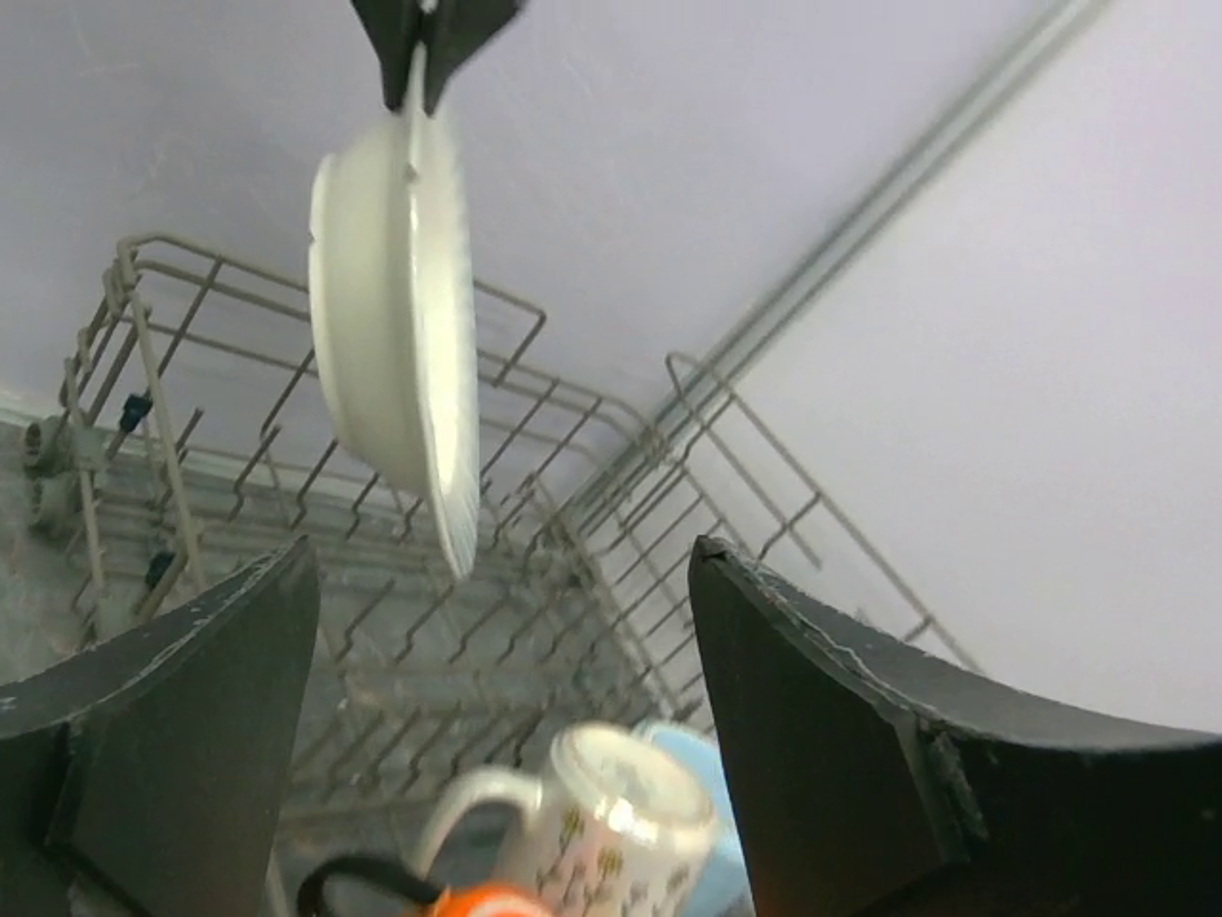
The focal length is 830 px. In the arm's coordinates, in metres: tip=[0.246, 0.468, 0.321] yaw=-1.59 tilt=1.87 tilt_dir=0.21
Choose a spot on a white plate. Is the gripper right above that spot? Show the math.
White plate: at (388, 253)
Going straight down, the gripper lands: below the picture
Error right in the picture: about -0.039 m
Error up in the picture: about 0.129 m
Picture right, in the arm's axes = (cos(yaw), sin(yaw)) = (cos(-1.59), sin(-1.59)) = (-0.019, -1.000)
Picture up, in the arm's axes = (-sin(yaw), cos(yaw)) = (1.000, -0.019)
Move = error right * picture right + error up * picture up = -0.039 * (-0.019, -1.000) + 0.129 * (1.000, -0.019) = (0.130, 0.037) m
Target = tip + move = (0.246, 0.468) + (0.130, 0.037) = (0.376, 0.505) m
Distance to move = sqrt(0.130^2 + 0.037^2) = 0.135 m
Lined up (within 0.02 m)? 0.135 >= 0.02, so no
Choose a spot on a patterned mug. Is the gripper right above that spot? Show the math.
Patterned mug: at (608, 841)
Going straight down, the gripper lands: below the picture
Error right in the picture: about 0.168 m
Error up in the picture: about 0.100 m
Picture right, in the arm's axes = (cos(yaw), sin(yaw)) = (cos(-1.59), sin(-1.59)) = (-0.019, -1.000)
Picture up, in the arm's axes = (-sin(yaw), cos(yaw)) = (1.000, -0.019)
Move = error right * picture right + error up * picture up = 0.168 * (-0.019, -1.000) + 0.100 * (1.000, -0.019) = (0.097, -0.170) m
Target = tip + move = (0.246, 0.468) + (0.097, -0.170) = (0.343, 0.298) m
Distance to move = sqrt(0.097^2 + (-0.170)^2) = 0.196 m
Lined up (within 0.02 m)? 0.196 >= 0.02, so no
